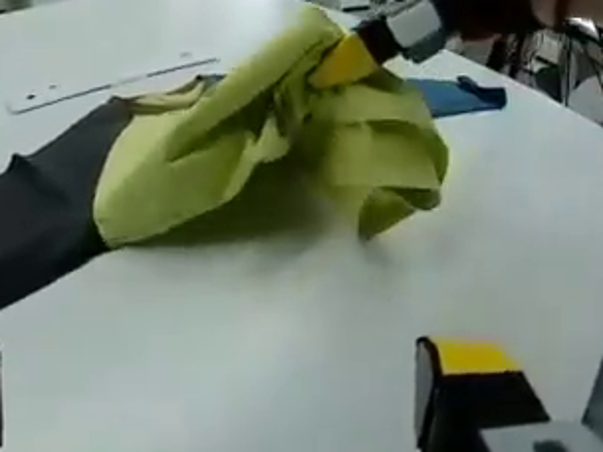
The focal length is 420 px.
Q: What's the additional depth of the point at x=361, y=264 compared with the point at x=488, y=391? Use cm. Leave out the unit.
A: 19.8
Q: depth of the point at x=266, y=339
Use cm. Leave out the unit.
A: 23.6
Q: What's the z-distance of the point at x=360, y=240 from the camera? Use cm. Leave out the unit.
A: 30.6
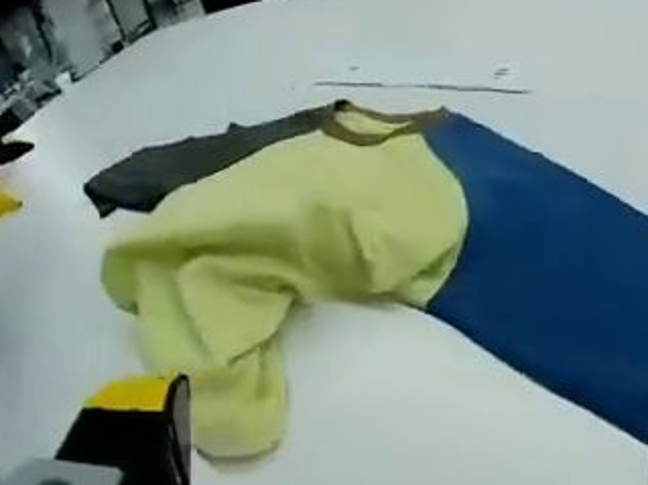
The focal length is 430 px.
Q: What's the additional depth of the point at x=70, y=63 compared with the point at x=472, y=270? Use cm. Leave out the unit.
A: 430.2
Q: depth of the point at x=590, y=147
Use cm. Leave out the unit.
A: 27.6
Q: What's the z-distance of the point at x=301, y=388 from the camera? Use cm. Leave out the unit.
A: 22.4
